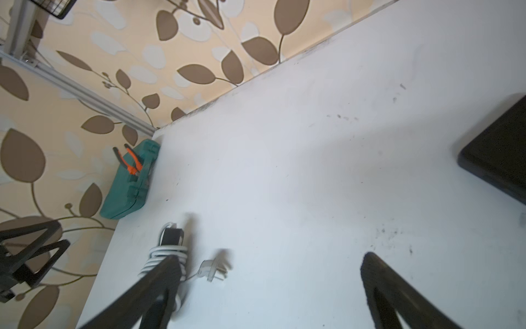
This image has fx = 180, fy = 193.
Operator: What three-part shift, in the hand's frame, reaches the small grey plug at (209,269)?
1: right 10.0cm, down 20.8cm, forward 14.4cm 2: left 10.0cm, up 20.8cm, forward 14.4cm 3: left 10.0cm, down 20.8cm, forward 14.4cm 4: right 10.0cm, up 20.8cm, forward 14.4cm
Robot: 3
